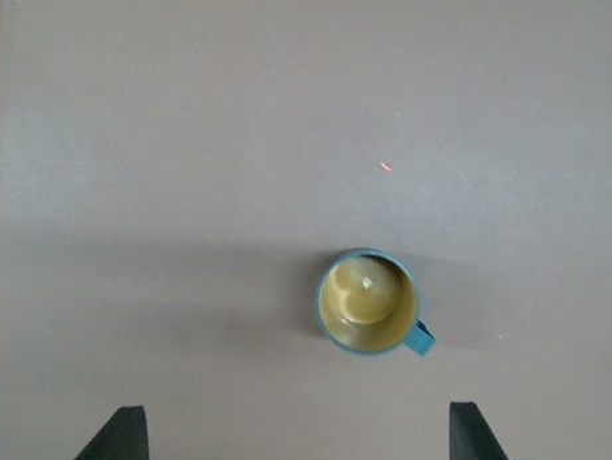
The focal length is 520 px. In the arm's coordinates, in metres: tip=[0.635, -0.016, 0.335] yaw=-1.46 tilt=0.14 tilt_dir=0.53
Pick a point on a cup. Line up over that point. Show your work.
Cup: at (365, 299)
Spot straight below the gripper: (337, 290)
Error right in the picture ≈ 0.027 m
Error up in the picture ≈ -0.009 m
Picture right, in the arm's axes = (cos(yaw), sin(yaw)) = (cos(-1.46), sin(-1.46)) = (0.111, -0.994)
Picture up, in the arm's axes = (-sin(yaw), cos(yaw)) = (0.994, 0.111)
Move = error right × picture right + error up × picture up = 0.027 × (0.111, -0.994) + (-0.009) × (0.994, 0.111) = (-0.006, -0.028) m
Target = tip + move = (0.635, -0.016) + (-0.006, -0.028) = (0.629, -0.044) m
Length of the move = √((-0.006)² + (-0.028)²) = 0.029 m
Lined up already (within 0.02 m)? 0.029 ≥ 0.02, so no
